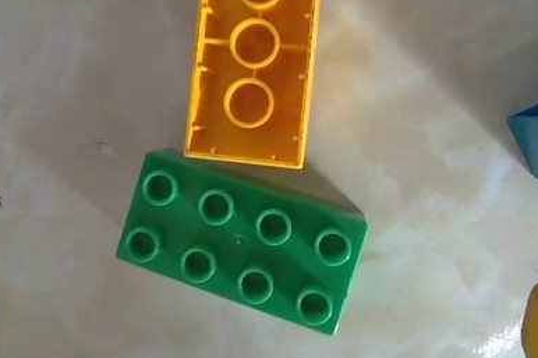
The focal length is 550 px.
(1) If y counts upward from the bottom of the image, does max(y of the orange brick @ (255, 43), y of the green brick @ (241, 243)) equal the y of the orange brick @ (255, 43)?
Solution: yes
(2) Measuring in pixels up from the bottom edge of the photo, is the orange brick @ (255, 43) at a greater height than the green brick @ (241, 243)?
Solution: yes
